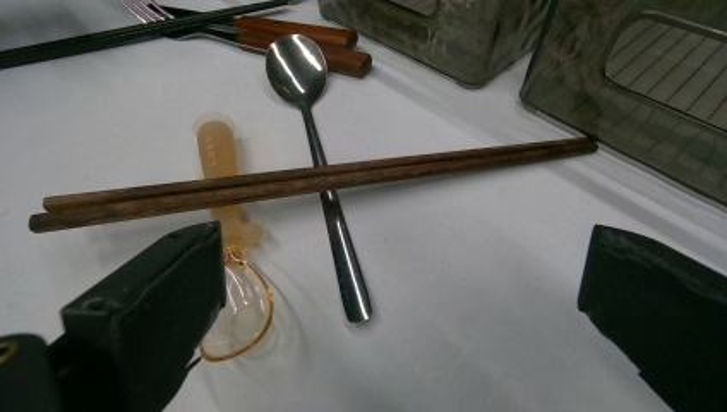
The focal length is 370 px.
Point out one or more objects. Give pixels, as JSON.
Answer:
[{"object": "metal spoon", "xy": [318, 162]}, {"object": "clear amber plastic spoon", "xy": [227, 258]}]

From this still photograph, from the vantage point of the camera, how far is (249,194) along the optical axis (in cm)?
15.5

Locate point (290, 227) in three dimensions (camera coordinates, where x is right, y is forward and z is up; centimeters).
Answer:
(-3.2, 16.5, -0.9)

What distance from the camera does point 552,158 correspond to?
18.0 centimetres

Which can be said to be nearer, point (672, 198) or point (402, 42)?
point (672, 198)

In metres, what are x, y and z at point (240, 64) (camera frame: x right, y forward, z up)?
(-0.082, 0.248, 0.095)

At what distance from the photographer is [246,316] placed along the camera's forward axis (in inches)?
5.52

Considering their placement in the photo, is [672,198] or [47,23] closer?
[672,198]

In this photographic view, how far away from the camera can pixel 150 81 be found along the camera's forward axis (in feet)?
0.799

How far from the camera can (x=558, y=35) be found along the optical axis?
0.170 m

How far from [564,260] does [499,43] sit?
124 mm

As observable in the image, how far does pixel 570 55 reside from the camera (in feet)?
0.562

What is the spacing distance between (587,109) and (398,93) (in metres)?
0.098

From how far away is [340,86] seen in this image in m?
0.227

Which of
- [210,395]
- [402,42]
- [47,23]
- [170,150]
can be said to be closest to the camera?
[210,395]

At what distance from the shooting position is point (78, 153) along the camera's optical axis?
20.3 centimetres

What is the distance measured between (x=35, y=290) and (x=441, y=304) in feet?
0.539

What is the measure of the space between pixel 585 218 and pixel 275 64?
181 millimetres
